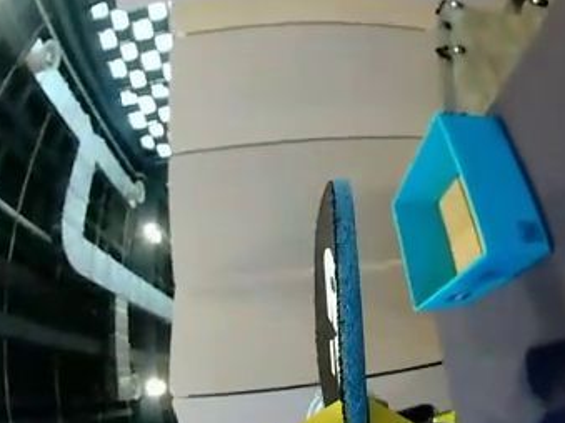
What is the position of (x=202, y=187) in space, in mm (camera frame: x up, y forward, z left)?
(156, 2115, 491)

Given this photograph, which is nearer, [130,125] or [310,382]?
[310,382]

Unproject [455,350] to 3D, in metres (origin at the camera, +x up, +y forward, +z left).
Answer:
(-0.380, 0.829, -0.474)

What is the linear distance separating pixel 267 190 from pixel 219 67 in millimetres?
875

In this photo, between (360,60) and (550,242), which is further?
(360,60)

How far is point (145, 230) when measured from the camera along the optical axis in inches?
244.71

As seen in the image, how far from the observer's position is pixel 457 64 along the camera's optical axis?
2054 mm

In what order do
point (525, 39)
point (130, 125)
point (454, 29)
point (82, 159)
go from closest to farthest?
point (525, 39) < point (454, 29) < point (82, 159) < point (130, 125)

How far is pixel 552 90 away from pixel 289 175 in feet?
5.700

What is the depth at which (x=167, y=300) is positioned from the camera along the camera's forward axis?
614.0cm

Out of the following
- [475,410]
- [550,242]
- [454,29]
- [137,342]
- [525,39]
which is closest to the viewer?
[550,242]

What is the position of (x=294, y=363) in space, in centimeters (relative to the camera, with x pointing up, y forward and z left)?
(-77.2, 167.6, -4.0)

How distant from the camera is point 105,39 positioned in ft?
12.025

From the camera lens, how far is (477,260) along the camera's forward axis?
48.3 centimetres

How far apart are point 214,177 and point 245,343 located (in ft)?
3.259

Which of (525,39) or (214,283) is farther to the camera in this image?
(214,283)

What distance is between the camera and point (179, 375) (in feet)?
5.407

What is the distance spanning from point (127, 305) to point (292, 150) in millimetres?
5016

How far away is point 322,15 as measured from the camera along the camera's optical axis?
207.0 centimetres

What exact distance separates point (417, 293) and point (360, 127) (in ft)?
5.117

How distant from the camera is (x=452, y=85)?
214.6 cm

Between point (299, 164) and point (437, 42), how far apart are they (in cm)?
133.9

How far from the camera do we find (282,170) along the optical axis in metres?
2.129
